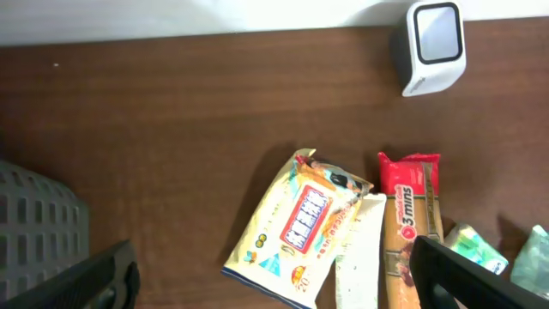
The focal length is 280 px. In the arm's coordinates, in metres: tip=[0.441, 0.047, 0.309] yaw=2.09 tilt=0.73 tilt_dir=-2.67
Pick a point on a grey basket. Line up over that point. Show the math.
Grey basket: at (35, 232)
Spot straight below the gripper: (264, 237)
Error right in the picture ~ -0.235 m
Error up in the picture ~ 0.003 m
Picture right, in the arm's axes = (cos(yaw), sin(yaw)) = (cos(2.09), sin(2.09)) = (-0.496, 0.868)
Picture up, in the arm's axes = (-sin(yaw), cos(yaw)) = (-0.868, -0.496)
Move = error right * picture right + error up * picture up = -0.235 * (-0.496, 0.868) + 0.003 * (-0.868, -0.496) = (0.114, -0.205) m
New position = tip + move = (0.441, 0.047) + (0.114, -0.205) = (0.555, -0.158) m
Length of the move = sqrt(0.114**2 + (-0.205)**2) = 0.235 m
Lined up before the move (within 0.02 m)? 0.235 >= 0.02, so no
